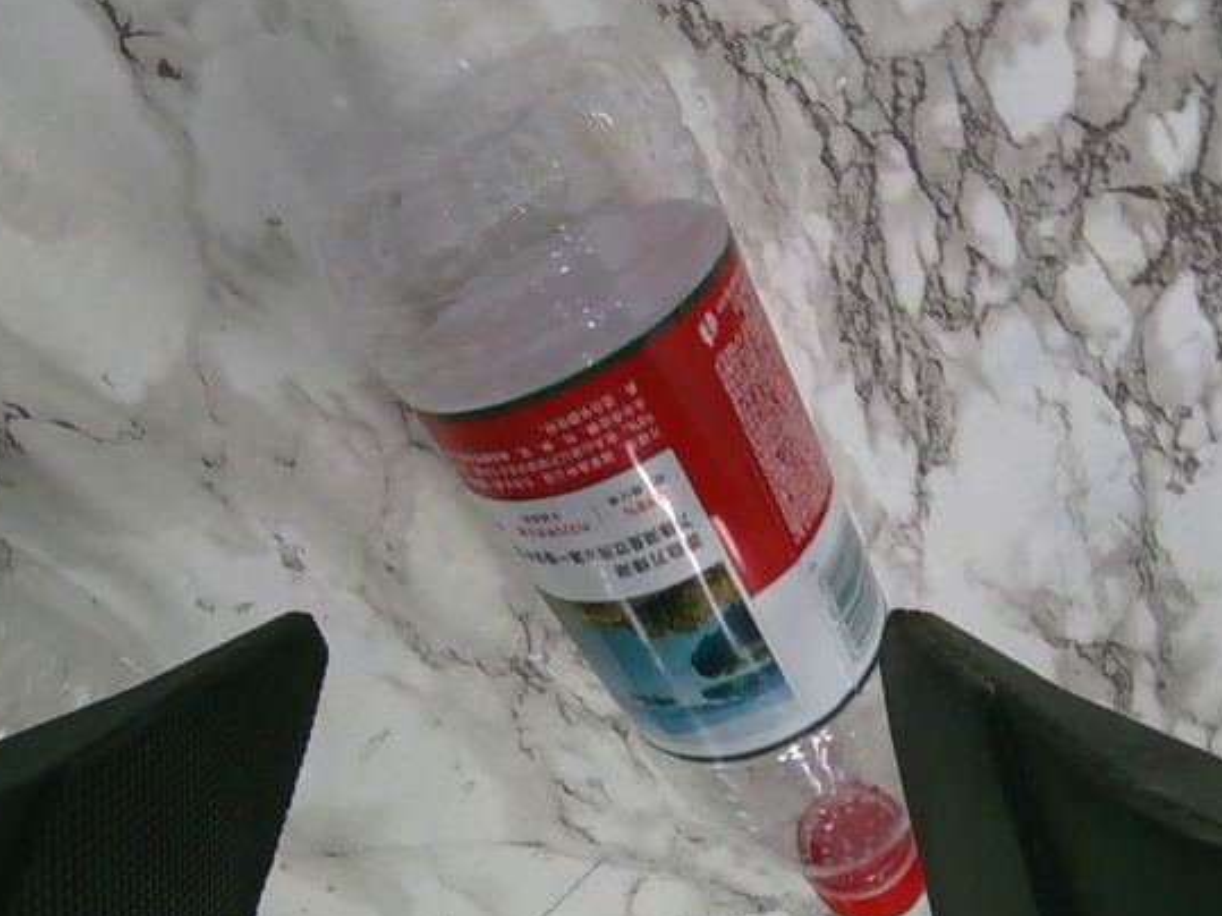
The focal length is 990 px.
Q: Please report the distance between the lens and the red cap.
A: Roughly 0.258 m
Q: How far does the bottle located at [753, 586] lie from the point of view of this shot?
A: Roughly 0.171 m
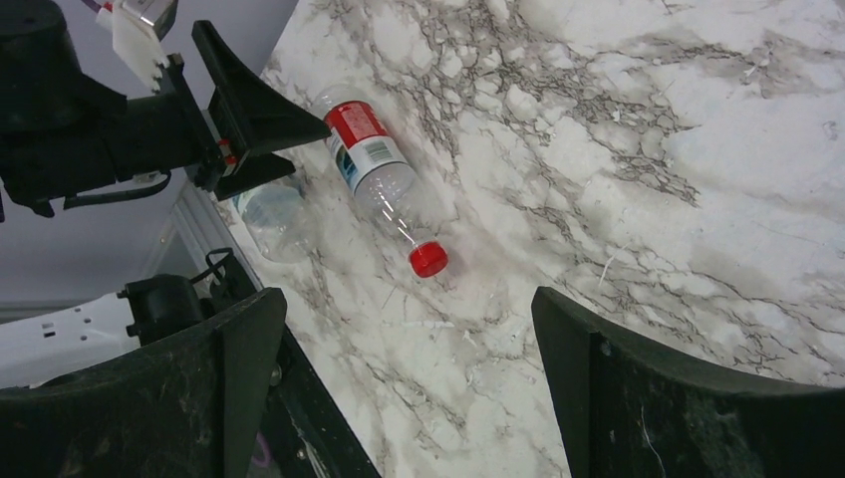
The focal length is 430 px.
Q: Please report the distance between the lens and the bottle located at [380, 176].
A: Roughly 0.402 m
Q: How far does the red cap located at [429, 259] lie from the point of view of this shot?
A: Roughly 0.374 m
